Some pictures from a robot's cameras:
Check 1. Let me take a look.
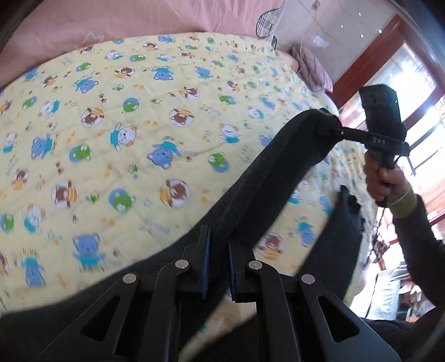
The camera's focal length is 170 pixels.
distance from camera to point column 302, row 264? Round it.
That's 17 centimeters.
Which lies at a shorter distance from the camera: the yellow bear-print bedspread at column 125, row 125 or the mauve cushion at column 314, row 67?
The yellow bear-print bedspread is closer.
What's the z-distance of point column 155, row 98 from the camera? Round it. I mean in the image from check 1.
Maybe 19 centimeters.
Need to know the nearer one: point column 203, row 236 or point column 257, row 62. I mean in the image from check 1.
The nearer one is point column 203, row 236.
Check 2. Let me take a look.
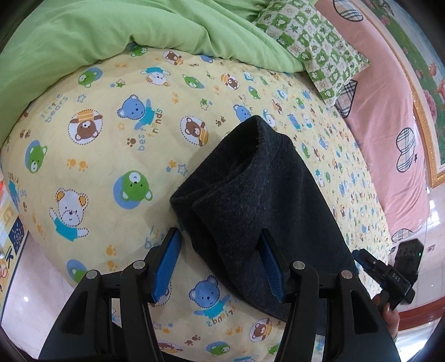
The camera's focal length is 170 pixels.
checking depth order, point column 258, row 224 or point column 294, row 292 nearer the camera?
That would be point column 294, row 292.
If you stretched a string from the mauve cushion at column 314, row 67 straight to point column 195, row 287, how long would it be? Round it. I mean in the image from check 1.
Roughly 153 centimeters in a straight line.
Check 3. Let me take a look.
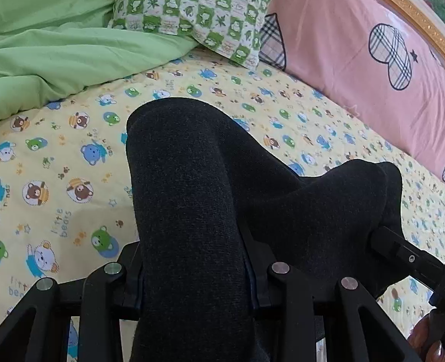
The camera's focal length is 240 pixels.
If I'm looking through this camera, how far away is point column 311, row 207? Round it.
The depth is 14 centimeters.
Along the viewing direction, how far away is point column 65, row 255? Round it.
Its depth is about 17 centimeters.
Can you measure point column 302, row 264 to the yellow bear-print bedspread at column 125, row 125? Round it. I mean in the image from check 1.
The distance is about 26 centimeters.
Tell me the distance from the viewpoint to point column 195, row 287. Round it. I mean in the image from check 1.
Maybe 6 centimeters.
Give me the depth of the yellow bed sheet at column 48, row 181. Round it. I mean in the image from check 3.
Its depth is about 20 centimeters.
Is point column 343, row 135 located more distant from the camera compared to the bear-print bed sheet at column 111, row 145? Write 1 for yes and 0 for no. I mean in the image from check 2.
1
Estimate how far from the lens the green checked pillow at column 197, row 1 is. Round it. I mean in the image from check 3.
About 37 centimeters from the camera.
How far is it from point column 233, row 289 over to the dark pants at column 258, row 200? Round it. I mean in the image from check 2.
Best guess: 8 centimeters.
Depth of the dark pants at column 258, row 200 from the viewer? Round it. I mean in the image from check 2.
It's about 11 centimeters away.
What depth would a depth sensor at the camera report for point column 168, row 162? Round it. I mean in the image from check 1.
18 centimeters from the camera.
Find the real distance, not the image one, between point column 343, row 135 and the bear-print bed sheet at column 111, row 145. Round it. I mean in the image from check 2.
approx 61 centimeters
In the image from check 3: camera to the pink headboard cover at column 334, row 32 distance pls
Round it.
45 centimeters or so.
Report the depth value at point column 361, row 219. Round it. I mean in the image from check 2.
Around 38 centimeters.
